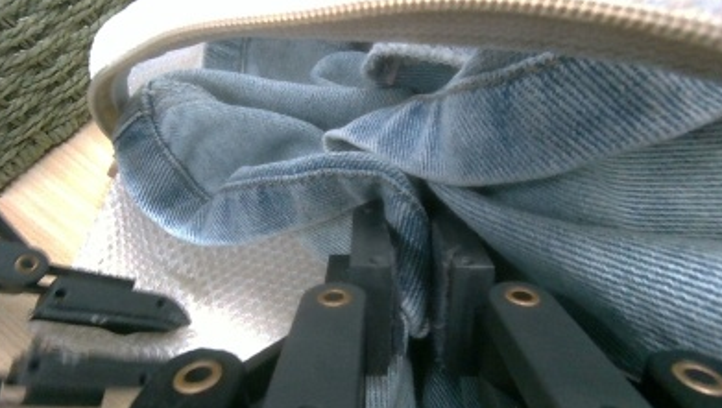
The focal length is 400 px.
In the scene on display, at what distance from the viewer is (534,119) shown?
0.064 metres

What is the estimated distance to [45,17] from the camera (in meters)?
0.177

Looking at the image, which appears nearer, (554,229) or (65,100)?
(554,229)

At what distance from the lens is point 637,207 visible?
0.061m

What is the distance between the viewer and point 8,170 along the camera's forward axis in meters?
0.181

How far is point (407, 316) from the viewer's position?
0.086 m

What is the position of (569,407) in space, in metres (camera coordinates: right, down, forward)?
(0.025, 0.024, 0.047)

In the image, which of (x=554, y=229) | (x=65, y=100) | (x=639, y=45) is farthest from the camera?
(x=65, y=100)

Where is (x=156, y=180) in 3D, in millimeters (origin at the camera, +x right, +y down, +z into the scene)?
(-60, -7, 118)

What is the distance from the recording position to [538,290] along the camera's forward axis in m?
0.066

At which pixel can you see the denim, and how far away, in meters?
[565, 150], 0.062 meters

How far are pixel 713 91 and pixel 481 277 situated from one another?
0.041m

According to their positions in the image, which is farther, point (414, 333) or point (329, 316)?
point (414, 333)

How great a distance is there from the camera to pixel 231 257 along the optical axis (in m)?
0.118

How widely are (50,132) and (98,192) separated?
4.9 cm

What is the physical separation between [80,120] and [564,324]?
22.5 centimetres

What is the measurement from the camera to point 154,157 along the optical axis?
11.8cm
